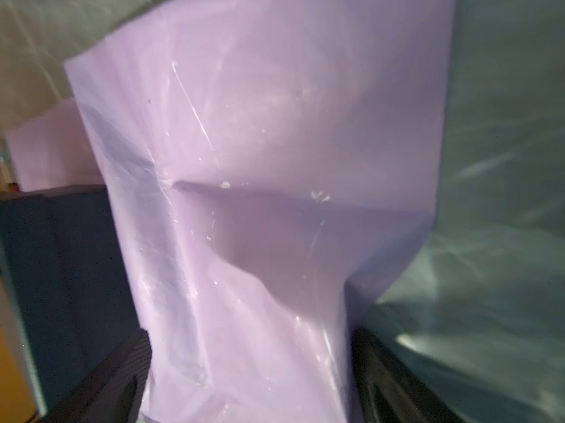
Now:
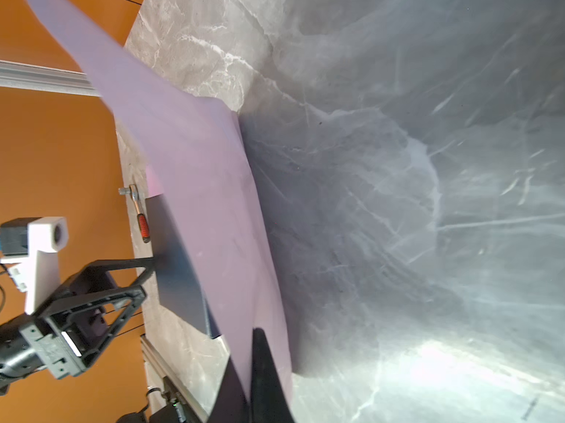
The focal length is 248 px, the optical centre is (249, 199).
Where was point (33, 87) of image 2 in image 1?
out of view
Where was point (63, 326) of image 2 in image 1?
out of view
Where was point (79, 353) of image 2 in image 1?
out of view
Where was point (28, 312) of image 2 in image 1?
out of view
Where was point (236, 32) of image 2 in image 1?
out of view
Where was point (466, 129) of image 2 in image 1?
[517, 233]
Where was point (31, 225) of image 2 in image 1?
out of view
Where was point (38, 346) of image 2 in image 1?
out of view
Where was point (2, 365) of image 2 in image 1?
out of view
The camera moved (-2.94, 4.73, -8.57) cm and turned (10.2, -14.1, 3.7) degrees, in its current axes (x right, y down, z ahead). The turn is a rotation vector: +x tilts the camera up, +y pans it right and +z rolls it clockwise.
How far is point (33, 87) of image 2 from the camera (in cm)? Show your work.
Same point in image 1: out of view, so can't triangulate
Depth by eye ≈ 64.0 cm
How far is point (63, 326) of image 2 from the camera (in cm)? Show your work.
Same point in image 1: out of view, so can't triangulate
Depth by eye ≈ 22.3 cm
